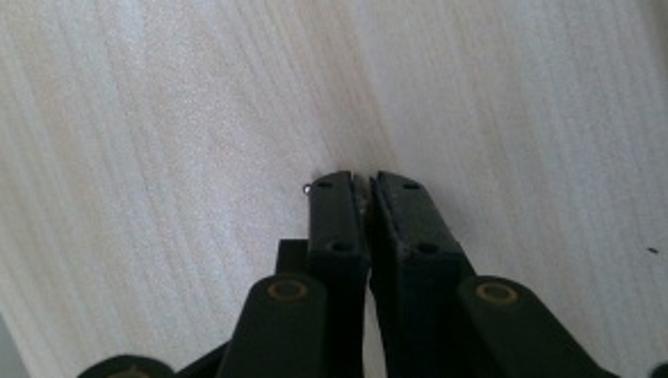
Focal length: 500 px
Pixel (322, 235) lies at roughly 76 millimetres from the camera.
The 3D distance between pixel (112, 242) and pixel (217, 299) comes to 28 millimetres.
Looking through the camera, pixel (217, 299) is about 116 millimetres away.
